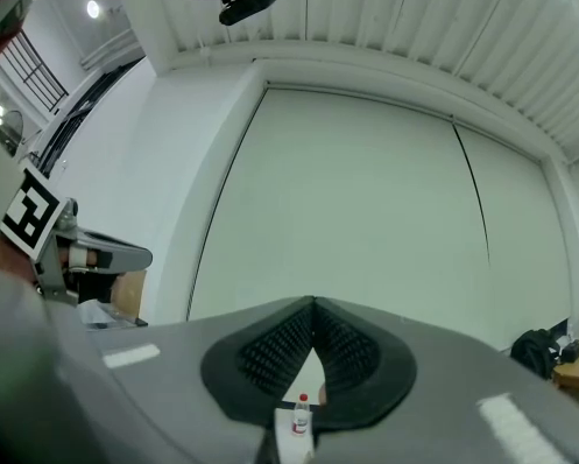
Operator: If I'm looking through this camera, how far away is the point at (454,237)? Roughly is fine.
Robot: The point at (454,237) lies at roughly 770 mm from the camera.
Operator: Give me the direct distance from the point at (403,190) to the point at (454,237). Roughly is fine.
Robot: The direct distance between the point at (403,190) and the point at (454,237) works out to 428 mm.
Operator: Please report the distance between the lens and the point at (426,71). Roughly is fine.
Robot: In this image, the depth of the point at (426,71) is roughly 836 mm.
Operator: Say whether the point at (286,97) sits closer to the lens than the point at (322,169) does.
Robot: No
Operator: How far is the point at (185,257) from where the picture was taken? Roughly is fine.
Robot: Seen from the camera, the point at (185,257) lies at a depth of 814 mm.
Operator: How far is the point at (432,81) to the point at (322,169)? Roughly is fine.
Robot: Measured point to point, the point at (432,81) and the point at (322,169) are 1337 mm apart.
